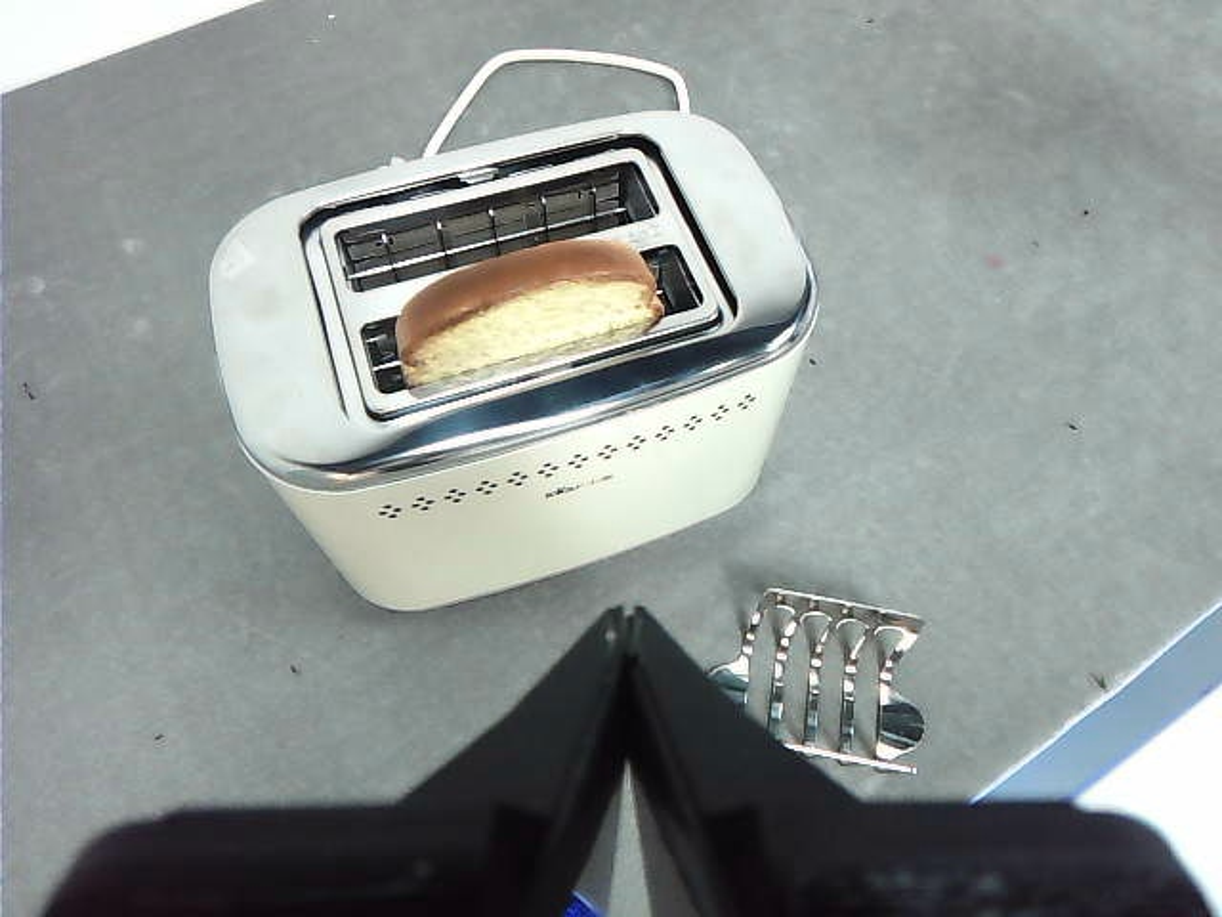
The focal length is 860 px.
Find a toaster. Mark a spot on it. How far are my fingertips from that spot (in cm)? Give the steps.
Where the fingertips would meet: pixel (632, 668), depth ≈ 12.3 cm
Toaster: pixel (489, 482), depth ≈ 35.3 cm
Ahead = object depth - fingertip depth = 35.3 - 12.3 = 23.0 cm
Right of the fingertips ≈ -5.6 cm
Down from the fingertips ≈ -2.0 cm
Total distance = √(ahead² + right² + down²) = √(23.0² + (-5.6)² + (-2.0)²) = 23.8 cm
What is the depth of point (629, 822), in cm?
44.2
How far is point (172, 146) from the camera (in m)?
0.651
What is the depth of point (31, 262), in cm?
60.2
